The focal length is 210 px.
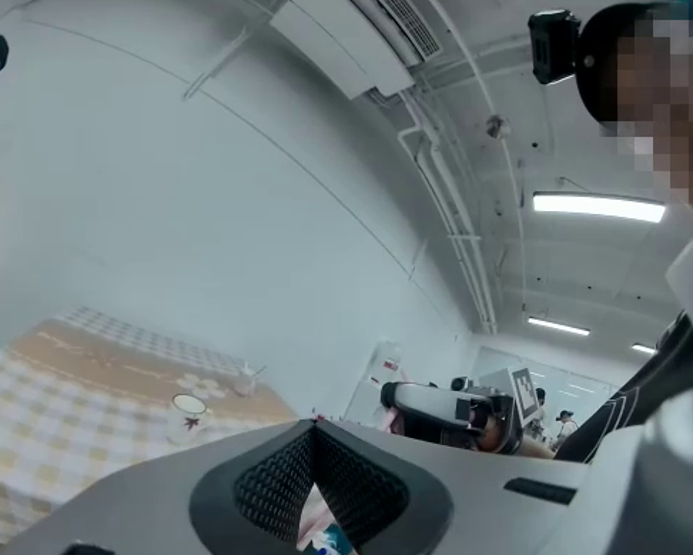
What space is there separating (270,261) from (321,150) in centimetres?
99.2

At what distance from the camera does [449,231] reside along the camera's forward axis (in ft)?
8.08

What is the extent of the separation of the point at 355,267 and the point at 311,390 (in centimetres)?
113.3

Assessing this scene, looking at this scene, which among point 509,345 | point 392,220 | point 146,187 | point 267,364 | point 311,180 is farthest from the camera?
point 509,345

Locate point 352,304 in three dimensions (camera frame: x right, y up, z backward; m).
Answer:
(0.060, -0.240, -1.914)

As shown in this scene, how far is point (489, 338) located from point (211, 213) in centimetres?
568.8

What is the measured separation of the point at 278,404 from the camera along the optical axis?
78.6cm

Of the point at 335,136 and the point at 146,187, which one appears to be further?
the point at 335,136

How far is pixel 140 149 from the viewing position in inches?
30.80

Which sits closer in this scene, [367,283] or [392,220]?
[367,283]

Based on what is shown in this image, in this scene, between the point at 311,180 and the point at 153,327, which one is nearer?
the point at 153,327

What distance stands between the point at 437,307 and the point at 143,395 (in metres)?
3.34

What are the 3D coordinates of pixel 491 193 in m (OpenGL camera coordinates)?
(2.059, 1.234, -2.823)

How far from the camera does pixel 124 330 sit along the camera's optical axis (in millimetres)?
643

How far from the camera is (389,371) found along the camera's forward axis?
2035 millimetres

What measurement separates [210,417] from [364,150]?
7.425ft

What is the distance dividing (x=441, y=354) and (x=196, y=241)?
12.375ft

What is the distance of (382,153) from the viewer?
2.15 m

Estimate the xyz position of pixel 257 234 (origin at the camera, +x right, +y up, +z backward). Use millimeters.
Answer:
(-556, 285, -1297)

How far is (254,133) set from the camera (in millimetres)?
1242

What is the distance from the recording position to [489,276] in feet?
12.11

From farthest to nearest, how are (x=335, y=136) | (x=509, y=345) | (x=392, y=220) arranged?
(x=509, y=345) > (x=392, y=220) > (x=335, y=136)

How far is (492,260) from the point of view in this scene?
3330 millimetres
